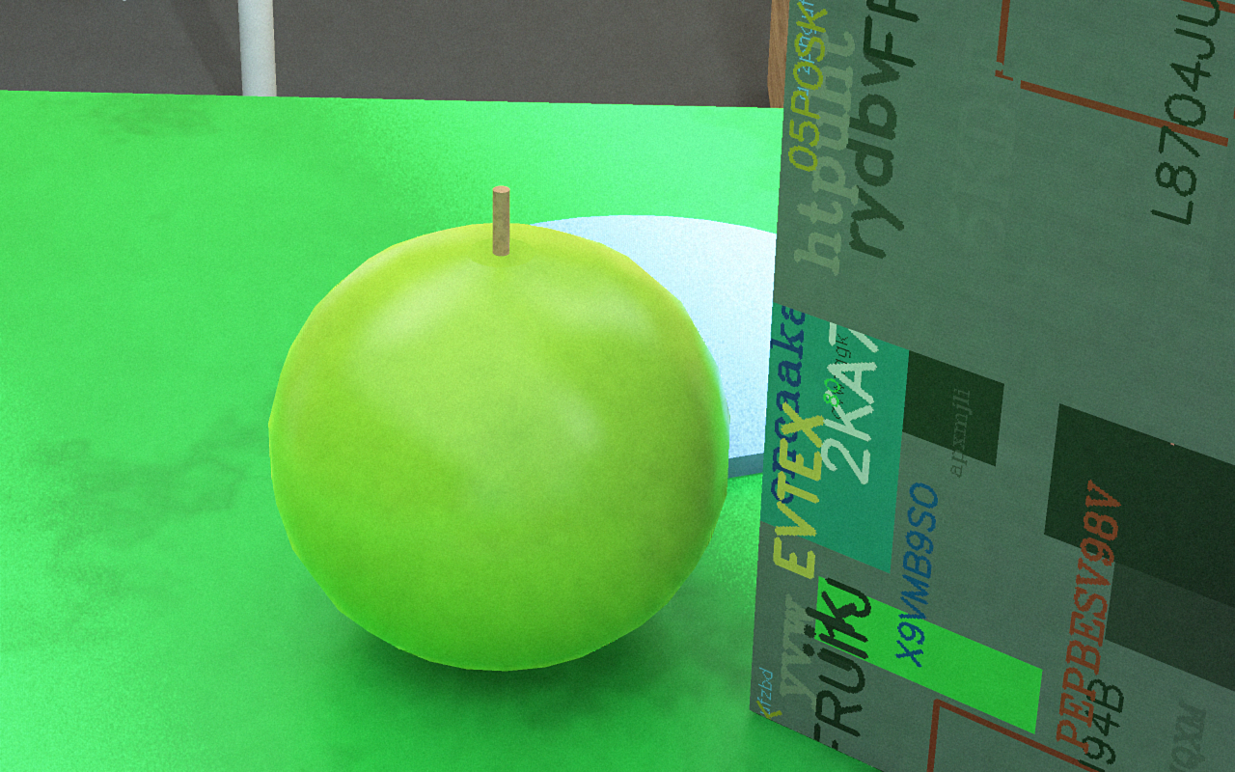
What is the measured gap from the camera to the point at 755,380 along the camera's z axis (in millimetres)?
476

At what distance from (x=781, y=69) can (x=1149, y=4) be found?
182.1 cm

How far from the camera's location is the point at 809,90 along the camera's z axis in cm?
34.0

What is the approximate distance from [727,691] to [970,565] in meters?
0.058

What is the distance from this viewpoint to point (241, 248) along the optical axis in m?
0.530

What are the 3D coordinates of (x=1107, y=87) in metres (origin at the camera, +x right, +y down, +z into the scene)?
(0.059, -0.036, 0.312)

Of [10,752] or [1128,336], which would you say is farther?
[10,752]

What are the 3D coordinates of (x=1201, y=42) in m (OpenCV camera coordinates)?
(0.068, -0.040, 0.302)

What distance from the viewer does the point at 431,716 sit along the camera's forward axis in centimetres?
38.8

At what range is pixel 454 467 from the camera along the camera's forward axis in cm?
36.1

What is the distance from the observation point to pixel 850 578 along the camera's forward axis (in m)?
0.367

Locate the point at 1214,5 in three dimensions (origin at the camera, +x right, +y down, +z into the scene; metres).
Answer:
(0.069, -0.044, 0.299)

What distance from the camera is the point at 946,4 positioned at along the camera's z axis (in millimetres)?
322

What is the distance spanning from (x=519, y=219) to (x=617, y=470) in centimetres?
18.8

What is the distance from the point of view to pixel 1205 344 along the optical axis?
1.038 ft

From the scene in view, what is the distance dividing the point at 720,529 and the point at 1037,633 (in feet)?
0.317

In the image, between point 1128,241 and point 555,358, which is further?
point 555,358

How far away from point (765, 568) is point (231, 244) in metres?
0.193

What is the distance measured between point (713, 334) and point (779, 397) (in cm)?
13.0

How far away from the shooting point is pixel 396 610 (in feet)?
1.226

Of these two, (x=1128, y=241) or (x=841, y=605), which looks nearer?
(x=1128, y=241)
